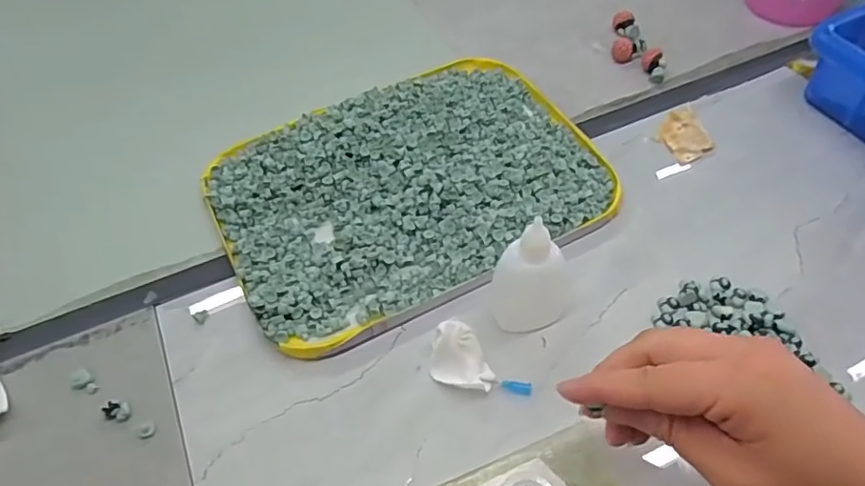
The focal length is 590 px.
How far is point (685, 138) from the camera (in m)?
0.463
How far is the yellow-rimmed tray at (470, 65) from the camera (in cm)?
43.9
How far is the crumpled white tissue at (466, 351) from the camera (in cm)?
35.5
